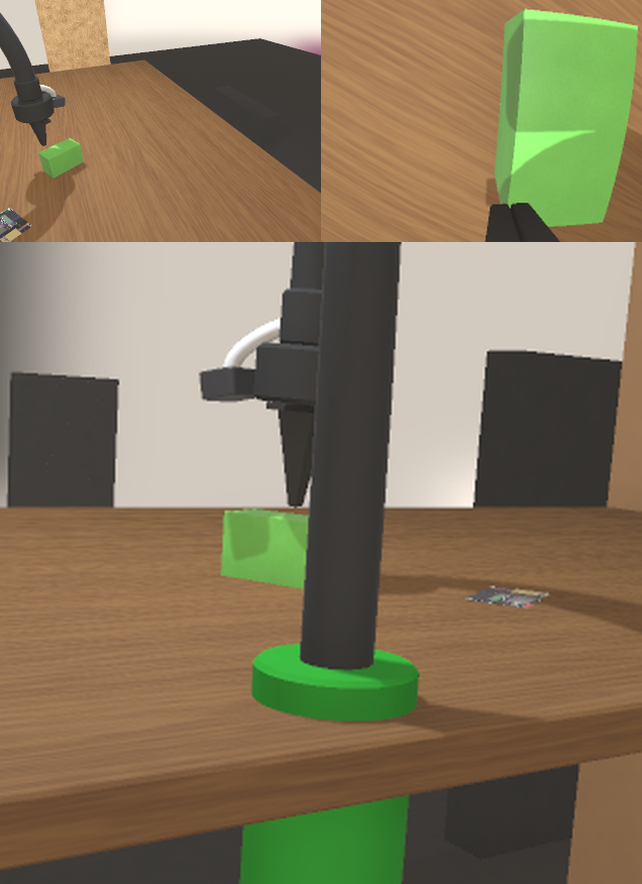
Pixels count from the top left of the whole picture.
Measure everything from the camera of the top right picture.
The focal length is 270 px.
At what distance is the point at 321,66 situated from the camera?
0.143 m

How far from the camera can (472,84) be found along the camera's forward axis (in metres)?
0.150

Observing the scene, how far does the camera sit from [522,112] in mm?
98

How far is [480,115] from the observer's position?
155mm

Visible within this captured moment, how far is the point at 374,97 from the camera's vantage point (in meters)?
0.150

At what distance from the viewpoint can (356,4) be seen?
134mm

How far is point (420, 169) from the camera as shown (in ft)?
0.534

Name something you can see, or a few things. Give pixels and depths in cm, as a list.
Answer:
- block [562,113]: 9.9 cm

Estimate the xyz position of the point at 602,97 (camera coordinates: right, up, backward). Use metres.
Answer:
(0.047, 0.009, -0.098)

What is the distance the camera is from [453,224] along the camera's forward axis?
0.175 metres

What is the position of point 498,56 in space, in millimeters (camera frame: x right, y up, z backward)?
(10, 36, -146)
